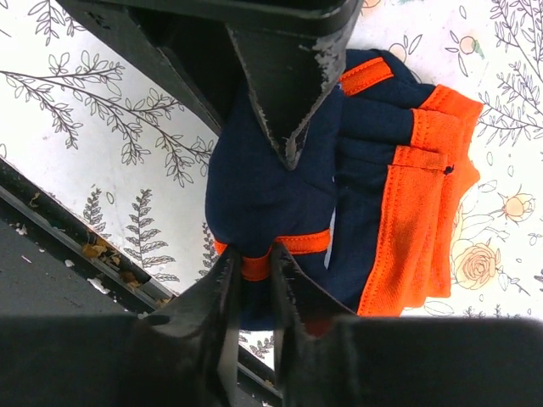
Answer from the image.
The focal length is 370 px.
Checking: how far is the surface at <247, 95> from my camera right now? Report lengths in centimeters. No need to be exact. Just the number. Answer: 12
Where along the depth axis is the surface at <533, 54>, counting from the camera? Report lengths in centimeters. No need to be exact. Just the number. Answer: 18
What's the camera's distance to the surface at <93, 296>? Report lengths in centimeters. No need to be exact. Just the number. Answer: 16
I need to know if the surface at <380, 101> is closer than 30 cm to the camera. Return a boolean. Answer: true
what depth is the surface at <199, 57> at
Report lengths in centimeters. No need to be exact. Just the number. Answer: 10
